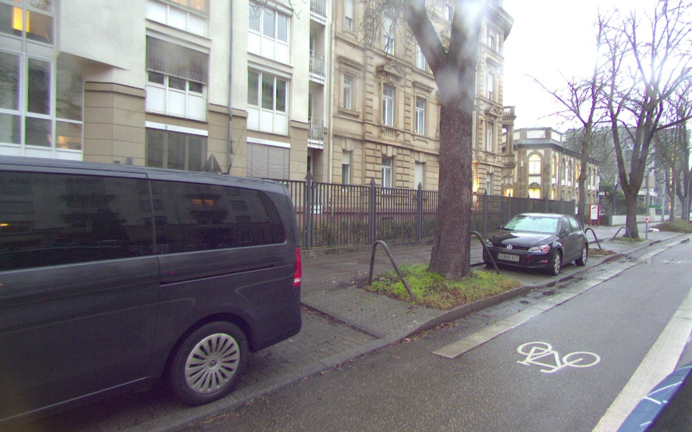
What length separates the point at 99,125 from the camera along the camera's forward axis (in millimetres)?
12037

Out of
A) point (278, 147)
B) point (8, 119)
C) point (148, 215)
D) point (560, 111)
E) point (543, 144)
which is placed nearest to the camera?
point (148, 215)

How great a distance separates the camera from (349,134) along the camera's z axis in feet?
62.8

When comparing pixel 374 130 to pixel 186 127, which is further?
pixel 374 130

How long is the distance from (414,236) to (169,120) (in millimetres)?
9359

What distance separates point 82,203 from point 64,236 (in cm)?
23

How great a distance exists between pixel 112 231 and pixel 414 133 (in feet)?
71.8

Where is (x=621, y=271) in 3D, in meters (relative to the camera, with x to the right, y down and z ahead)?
(7.04, 1.35, 9.90)

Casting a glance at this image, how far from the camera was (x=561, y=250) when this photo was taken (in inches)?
365

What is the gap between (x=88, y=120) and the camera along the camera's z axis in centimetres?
1201

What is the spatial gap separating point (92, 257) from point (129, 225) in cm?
31

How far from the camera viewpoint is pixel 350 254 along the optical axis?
10787 millimetres

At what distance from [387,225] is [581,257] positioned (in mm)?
5790

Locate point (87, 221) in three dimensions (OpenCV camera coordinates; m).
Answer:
(-1.68, 0.03, 2.52)

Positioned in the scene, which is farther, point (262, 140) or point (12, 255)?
point (262, 140)

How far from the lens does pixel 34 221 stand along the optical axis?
235cm

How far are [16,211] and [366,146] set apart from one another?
18339 millimetres

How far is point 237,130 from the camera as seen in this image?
15.1 m

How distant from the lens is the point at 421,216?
13.9m

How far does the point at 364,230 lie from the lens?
12.0 metres

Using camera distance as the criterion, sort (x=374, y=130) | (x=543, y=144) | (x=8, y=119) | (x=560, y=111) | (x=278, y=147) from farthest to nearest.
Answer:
1. (x=543, y=144)
2. (x=374, y=130)
3. (x=278, y=147)
4. (x=560, y=111)
5. (x=8, y=119)

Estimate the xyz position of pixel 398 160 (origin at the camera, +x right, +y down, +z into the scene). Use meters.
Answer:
(2.96, -3.02, 21.83)

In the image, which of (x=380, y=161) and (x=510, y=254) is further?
(x=380, y=161)
